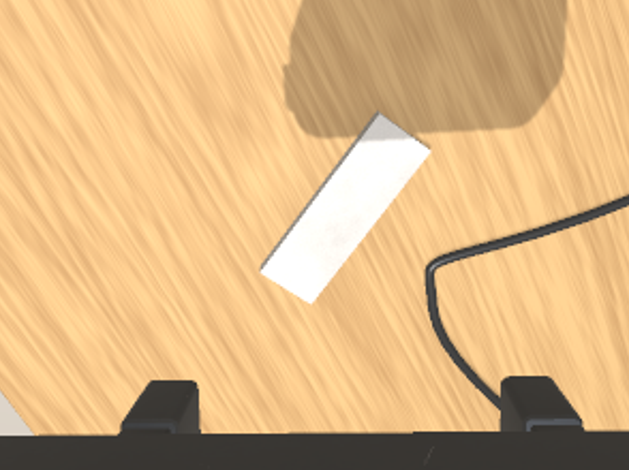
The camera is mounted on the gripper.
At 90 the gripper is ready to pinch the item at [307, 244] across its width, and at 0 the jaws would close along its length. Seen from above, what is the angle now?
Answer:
52°
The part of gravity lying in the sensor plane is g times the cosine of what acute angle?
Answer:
68°
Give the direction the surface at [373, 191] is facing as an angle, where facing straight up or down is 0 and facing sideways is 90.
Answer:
0°
